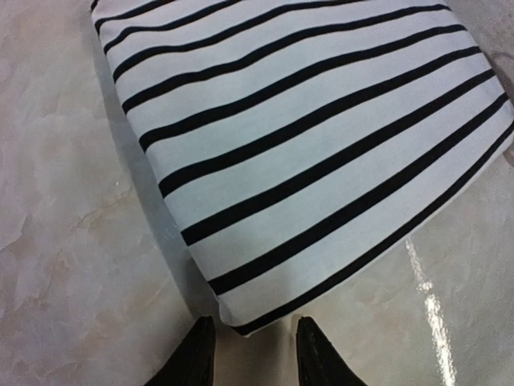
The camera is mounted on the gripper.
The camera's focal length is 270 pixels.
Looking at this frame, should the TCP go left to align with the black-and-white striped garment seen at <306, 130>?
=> No.
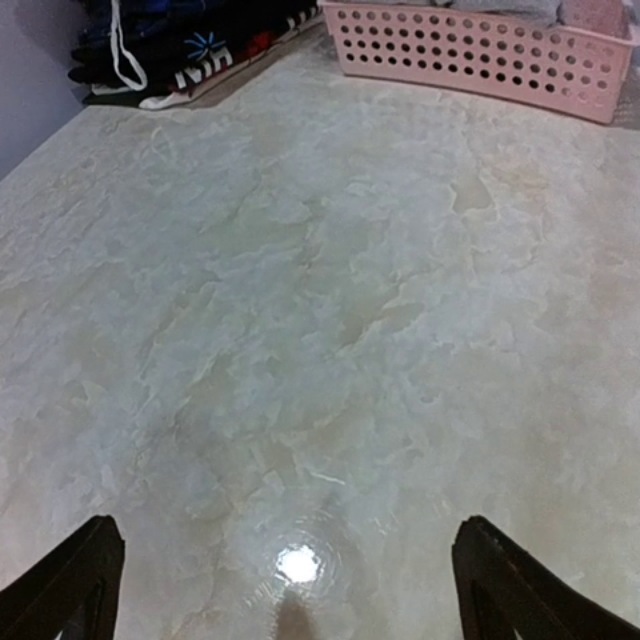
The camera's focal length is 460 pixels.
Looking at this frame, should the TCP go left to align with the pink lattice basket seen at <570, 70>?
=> No.
